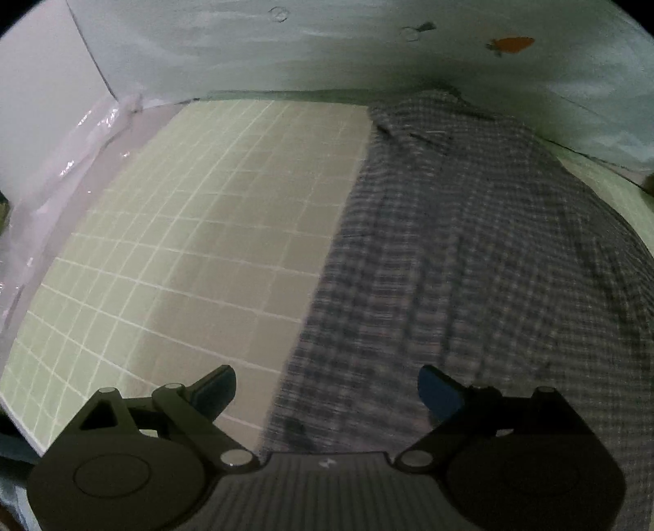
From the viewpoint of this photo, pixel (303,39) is 33 cm away.
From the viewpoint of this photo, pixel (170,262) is 29 cm away.
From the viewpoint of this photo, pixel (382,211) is 26 cm away.
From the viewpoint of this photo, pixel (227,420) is 21 cm away.
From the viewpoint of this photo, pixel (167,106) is 53 cm away.
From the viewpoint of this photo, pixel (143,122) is 50 cm away.
